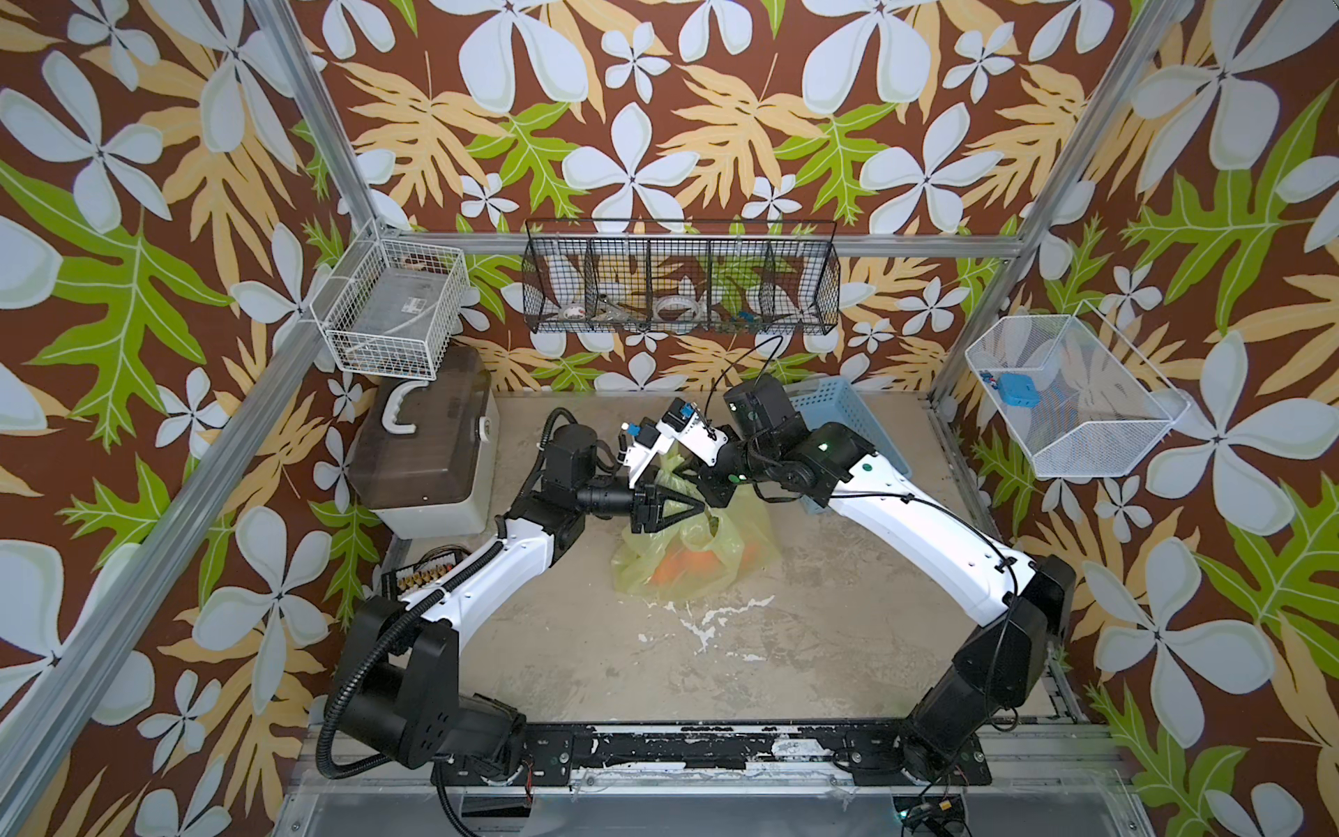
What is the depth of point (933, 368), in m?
1.211
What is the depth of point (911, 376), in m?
1.237
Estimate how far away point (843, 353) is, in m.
1.183
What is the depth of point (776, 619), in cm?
89.5
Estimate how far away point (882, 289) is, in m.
1.046
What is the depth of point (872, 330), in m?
1.132
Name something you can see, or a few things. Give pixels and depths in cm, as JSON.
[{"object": "black wire basket", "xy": [651, 276], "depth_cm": 98.7}]
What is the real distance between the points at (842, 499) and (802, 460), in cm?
5.5
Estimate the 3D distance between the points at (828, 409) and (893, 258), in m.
0.345
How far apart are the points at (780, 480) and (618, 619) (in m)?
0.468
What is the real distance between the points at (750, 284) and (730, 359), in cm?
22.6
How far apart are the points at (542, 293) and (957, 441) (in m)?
0.991
